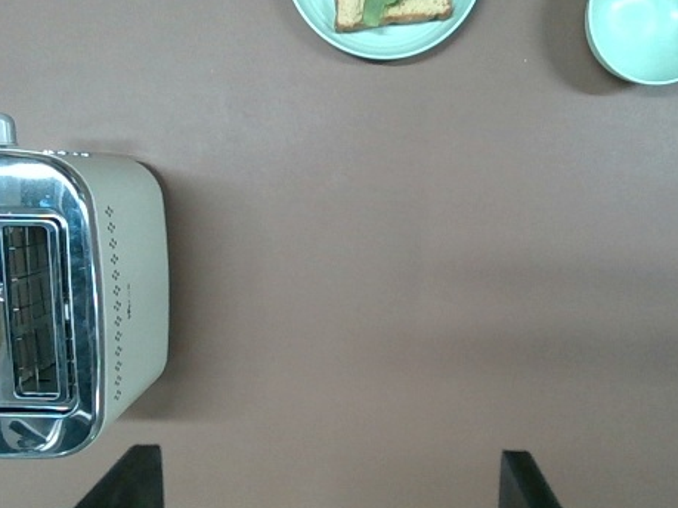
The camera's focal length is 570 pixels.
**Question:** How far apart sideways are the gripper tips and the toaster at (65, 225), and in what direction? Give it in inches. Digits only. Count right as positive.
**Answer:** -8.7

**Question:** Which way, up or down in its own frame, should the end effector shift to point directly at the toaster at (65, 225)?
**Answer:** up

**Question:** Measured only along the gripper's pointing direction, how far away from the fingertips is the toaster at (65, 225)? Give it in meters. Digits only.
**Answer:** 0.278

